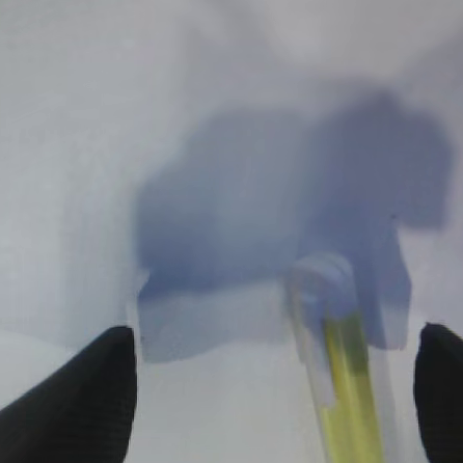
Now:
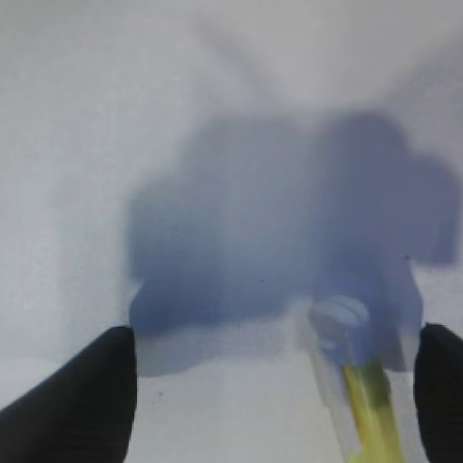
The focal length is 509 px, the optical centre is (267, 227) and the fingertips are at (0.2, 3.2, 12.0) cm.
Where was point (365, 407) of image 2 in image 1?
[343, 366]
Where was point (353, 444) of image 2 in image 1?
[327, 399]
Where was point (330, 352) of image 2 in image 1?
[311, 306]
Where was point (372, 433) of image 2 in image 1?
[348, 396]
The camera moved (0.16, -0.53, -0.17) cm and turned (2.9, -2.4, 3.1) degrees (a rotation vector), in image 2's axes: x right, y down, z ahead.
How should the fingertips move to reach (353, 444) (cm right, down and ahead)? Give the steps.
In image 1: (327, 399)
Lens distortion: small
Corrected for the turn = (327, 399) rotated by (-2.9, 2.4, -3.1) degrees = (360, 425)
Shift in y = 425 − 444 = -19 px
Pixels from centre = 425 − 227 = 198 px
Depth = (focal length × move down − pixels from centre × move ahead) / shift = (509 × (-0.53) − 198 × (-0.17)) / (-19) = (-269.77 − (-33.66)) / (-19) = -236.11 / (-19) = 12.4 cm
Right of the camera = (x − centre x) × depth / focal length = (353 − 267) × 12.4 / 509 = 2.1 cm
Down from the camera = (y − centre y) × depth / focal length = (444 − 227) × 12.4 / 509 = 5.3 cm
Offset = (right, down, depth) − fingertips = (2.1, 5.3, 12.4) − (0.2, 3.2, 12.0) = (1.9, 2.1, 0.4) cm
If I closed now, would that point be between the fingertips? no
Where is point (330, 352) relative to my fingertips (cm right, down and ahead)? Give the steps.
In image 1: (311, 306)
Lens distortion: small
Corrected for the turn = (311, 306) rotated by (-2.9, 2.4, -3.1) degrees = (338, 330)
Shift in y = 330 − 352 = -22 px
Pixels from centre = 330 − 227 = 103 px
Depth = (focal length × move down − pixels from centre × move ahead) / shift = (509 × (-0.53) − 103 × (-0.17)) / (-22) = (-269.77 − (-17.51)) / (-22) = -252.26 / (-22) = 11.5 cm
Right of the camera = (x − centre x) × depth / focal length = (330 − 267) × 11.5 / 509 = 1.4 cm
Down from the camera = (y − centre y) × depth / focal length = (352 − 227) × 11.5 / 509 = 2.8 cm
Offset = (right, down, depth) − fingertips = (1.4, 2.8, 11.5) − (0.2, 3.2, 12.0) = (1.2, -0.4, -0.5) cm
If I closed now, would that point be between the fingertips? yes
